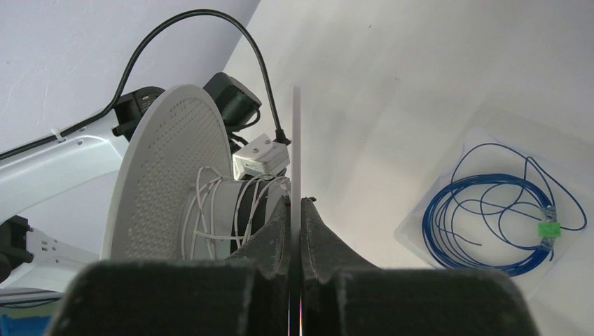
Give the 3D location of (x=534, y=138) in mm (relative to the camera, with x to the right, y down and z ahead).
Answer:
(291, -36, 370)

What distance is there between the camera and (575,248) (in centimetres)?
32.5

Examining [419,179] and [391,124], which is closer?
[419,179]

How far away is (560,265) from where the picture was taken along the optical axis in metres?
0.328

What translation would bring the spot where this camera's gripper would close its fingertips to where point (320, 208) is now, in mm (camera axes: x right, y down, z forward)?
(37, 53, 366)

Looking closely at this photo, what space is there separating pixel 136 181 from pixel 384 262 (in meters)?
0.393

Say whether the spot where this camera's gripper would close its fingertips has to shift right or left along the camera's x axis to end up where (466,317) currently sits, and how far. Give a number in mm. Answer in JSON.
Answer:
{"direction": "right", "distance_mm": 18}

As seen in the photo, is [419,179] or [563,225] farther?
[419,179]

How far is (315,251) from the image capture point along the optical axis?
3.23 inches

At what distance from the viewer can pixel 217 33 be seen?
0.779 metres

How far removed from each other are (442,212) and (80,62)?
729mm

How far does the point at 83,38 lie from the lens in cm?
59.7

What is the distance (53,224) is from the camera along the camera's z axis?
715mm

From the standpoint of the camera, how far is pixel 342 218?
1.605 feet

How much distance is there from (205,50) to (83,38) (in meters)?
0.265

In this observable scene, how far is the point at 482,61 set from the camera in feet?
1.398

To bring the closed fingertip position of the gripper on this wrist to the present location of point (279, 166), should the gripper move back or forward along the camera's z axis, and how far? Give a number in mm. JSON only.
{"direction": "forward", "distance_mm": 187}

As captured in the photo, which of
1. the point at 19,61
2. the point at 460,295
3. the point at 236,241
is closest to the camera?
the point at 460,295

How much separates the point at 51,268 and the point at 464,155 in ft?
1.868

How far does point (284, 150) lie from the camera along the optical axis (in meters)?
0.330

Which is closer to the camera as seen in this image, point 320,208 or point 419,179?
point 419,179

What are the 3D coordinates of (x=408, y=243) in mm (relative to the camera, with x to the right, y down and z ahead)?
(153, 107, 424)

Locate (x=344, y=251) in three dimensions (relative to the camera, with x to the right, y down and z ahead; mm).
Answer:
(12, 23, 83)

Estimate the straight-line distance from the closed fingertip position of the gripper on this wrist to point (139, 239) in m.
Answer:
0.070

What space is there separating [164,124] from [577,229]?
1.350 ft

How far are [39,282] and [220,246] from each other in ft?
1.304

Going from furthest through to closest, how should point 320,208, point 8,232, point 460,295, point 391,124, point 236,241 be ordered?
1. point 320,208
2. point 391,124
3. point 8,232
4. point 236,241
5. point 460,295
